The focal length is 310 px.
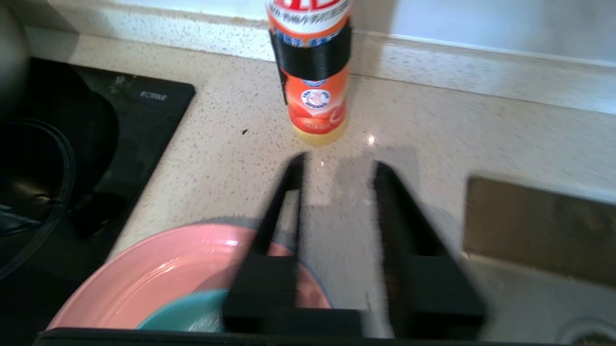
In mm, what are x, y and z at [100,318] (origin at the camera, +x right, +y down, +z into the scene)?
(-151, 103, 221)

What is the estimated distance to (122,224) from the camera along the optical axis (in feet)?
0.932

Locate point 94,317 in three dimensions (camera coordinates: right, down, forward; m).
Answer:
(-0.154, 0.101, 0.219)

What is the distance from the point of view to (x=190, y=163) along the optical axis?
1.023 ft

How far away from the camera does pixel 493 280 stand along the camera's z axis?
24.7cm

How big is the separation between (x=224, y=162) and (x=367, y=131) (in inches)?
5.81

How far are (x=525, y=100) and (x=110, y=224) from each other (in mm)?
430

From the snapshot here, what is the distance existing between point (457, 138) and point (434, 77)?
74 mm

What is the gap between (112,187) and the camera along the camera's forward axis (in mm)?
300

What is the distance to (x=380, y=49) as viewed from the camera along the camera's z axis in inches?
12.87

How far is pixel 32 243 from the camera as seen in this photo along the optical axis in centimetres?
27.6

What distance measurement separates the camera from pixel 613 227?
26.1 centimetres

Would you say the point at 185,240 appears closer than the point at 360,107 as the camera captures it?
Yes

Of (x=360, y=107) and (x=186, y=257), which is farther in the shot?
(x=360, y=107)

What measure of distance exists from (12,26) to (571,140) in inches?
23.41

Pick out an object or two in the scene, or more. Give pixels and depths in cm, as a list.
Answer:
- counter [231,158]: 31.1 cm
- black cooktop [145,110]: 33.8 cm

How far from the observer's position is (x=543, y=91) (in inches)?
12.32
